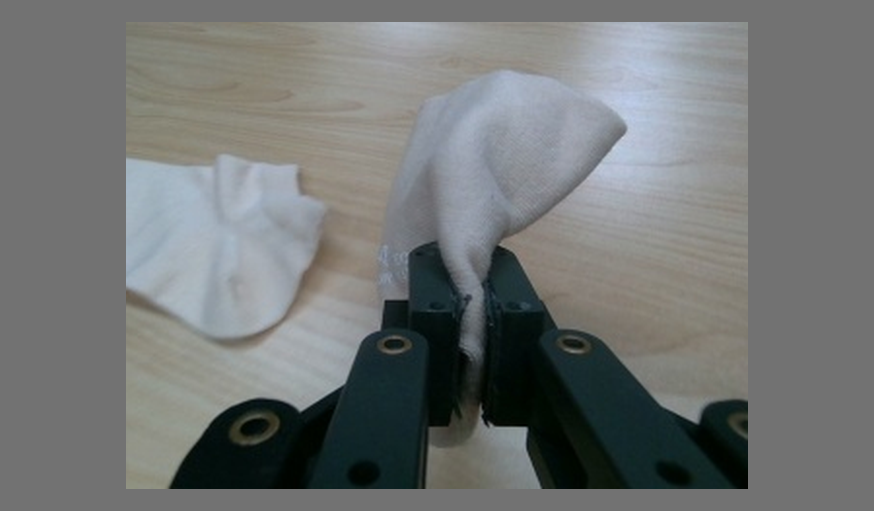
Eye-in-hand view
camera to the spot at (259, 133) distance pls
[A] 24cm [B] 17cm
A

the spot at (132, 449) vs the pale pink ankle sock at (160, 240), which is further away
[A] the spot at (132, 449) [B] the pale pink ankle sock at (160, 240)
B

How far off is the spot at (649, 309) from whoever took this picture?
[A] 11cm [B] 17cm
B

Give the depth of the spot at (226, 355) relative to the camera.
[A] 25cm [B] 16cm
B

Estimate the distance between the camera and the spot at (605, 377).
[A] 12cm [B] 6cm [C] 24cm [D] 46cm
B

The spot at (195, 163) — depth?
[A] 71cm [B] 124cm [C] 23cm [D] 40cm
C

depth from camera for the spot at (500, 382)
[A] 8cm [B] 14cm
A

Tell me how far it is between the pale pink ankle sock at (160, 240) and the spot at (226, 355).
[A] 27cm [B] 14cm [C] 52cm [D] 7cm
D

